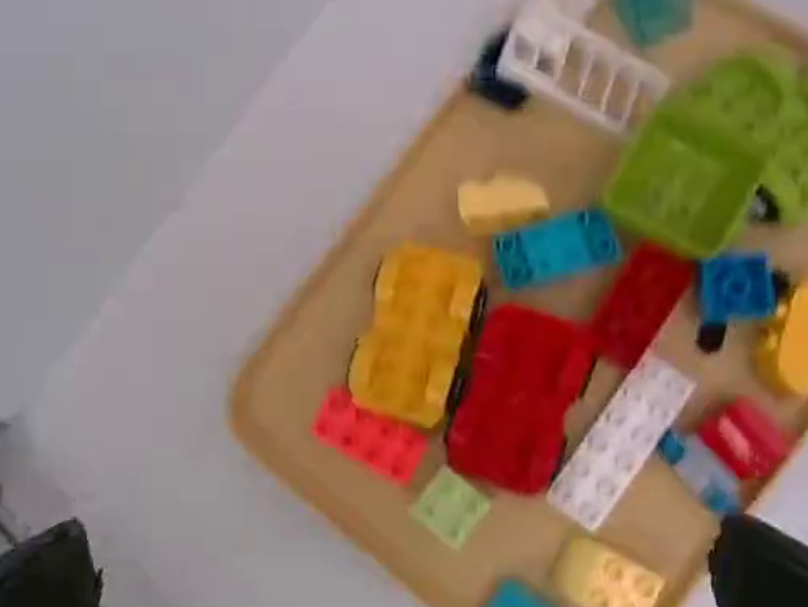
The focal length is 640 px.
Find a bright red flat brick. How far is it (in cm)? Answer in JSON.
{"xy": [369, 437], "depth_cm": 36.7}
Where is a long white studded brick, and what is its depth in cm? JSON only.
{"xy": [621, 440], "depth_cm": 34.1}
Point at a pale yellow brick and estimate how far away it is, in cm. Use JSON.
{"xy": [605, 584], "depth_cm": 32.8}
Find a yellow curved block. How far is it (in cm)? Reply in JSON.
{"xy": [802, 335], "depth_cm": 31.5}
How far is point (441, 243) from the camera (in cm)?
38.6
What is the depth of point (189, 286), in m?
0.415
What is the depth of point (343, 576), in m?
0.371
